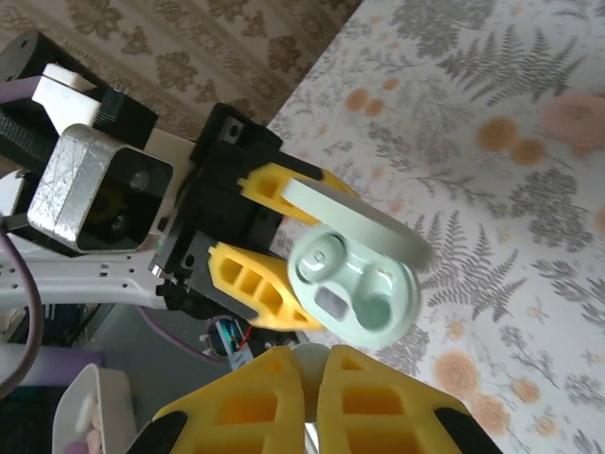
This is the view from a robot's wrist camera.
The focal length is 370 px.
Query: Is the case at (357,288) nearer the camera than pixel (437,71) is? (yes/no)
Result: Yes
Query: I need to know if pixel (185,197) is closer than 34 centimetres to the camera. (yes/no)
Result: Yes
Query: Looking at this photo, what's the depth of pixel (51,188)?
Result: 12.8 centimetres
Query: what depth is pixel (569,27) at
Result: 38.0 centimetres
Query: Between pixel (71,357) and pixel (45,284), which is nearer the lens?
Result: Pixel (45,284)
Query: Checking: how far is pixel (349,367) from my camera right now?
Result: 8.1 centimetres
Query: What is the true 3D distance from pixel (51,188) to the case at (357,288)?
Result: 11.7 centimetres
